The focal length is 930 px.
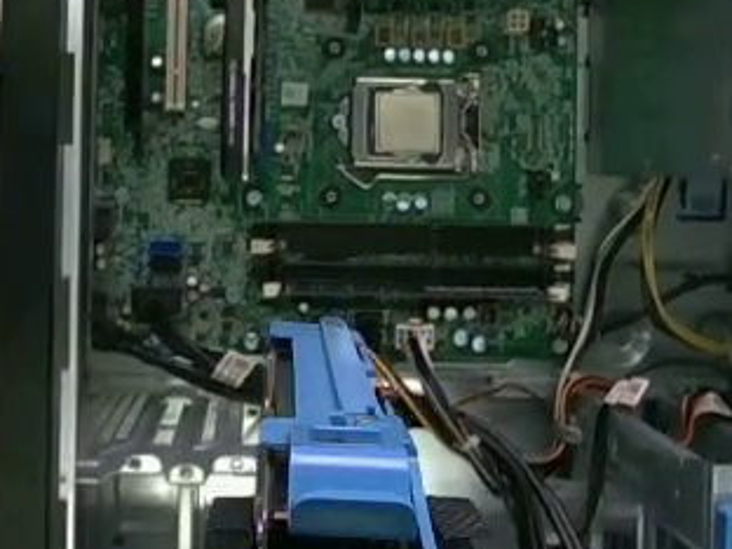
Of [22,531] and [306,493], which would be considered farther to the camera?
[22,531]

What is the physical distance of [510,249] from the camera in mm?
482

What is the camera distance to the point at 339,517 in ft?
0.439

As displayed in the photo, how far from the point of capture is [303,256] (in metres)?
0.470

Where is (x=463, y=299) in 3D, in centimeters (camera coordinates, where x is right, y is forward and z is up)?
(4.8, 48.2, -1.2)

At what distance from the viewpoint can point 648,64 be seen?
16.54 inches

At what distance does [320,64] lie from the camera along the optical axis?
1.541ft

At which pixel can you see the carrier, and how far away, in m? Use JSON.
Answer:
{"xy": [348, 500], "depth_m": 0.133}

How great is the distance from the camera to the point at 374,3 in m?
0.470

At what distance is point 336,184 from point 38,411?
21.2cm

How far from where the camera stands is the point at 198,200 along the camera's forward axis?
1.531 feet

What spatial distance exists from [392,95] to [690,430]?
209 millimetres

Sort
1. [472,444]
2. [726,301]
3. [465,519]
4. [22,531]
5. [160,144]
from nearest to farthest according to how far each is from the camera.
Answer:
[465,519], [22,531], [472,444], [160,144], [726,301]

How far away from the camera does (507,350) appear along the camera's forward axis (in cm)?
49.3

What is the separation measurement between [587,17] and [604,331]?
0.165 metres

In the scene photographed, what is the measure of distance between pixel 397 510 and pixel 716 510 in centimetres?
25.8

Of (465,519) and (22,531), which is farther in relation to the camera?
(22,531)

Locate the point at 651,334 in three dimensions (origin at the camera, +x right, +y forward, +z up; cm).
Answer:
(14.7, 50.2, -3.0)
